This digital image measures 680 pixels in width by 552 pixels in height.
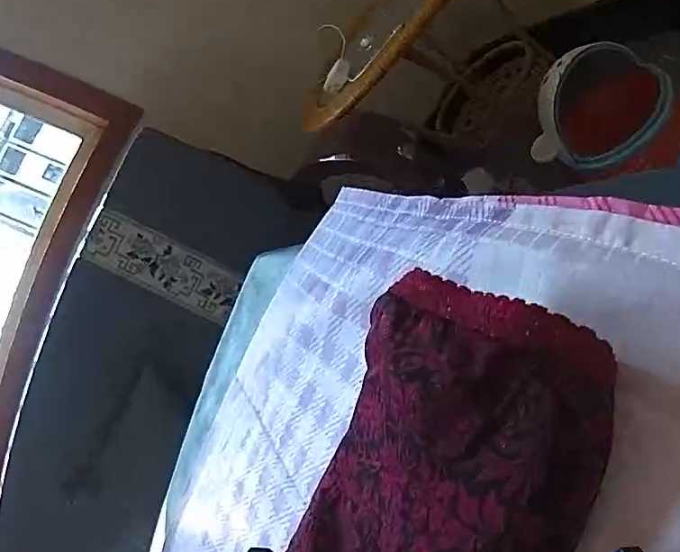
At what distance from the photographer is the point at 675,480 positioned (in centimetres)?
9.6

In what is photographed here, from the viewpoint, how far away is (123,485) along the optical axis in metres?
1.072

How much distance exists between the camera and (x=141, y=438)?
108.4cm

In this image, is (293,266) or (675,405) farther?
(293,266)

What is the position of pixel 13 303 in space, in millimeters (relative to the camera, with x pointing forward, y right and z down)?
(1321, -896, 19)

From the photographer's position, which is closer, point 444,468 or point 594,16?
point 444,468

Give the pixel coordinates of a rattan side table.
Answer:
[394, 33]

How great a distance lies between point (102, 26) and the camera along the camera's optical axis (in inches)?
49.22

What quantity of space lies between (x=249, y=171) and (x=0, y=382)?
80.4cm

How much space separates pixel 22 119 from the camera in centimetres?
138.6

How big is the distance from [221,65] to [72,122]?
1.410 feet

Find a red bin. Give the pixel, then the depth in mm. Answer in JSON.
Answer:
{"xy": [608, 115], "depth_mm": 755}

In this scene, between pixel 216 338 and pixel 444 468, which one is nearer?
pixel 444 468

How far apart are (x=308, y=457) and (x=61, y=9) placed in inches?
57.79

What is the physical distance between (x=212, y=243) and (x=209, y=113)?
1.288 feet

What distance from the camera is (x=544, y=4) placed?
43.26 inches

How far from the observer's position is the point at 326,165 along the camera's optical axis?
1.051 m

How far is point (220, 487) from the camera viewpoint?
32.7 centimetres

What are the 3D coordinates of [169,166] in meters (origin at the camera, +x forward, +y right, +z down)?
(1.156, -0.373, -0.251)
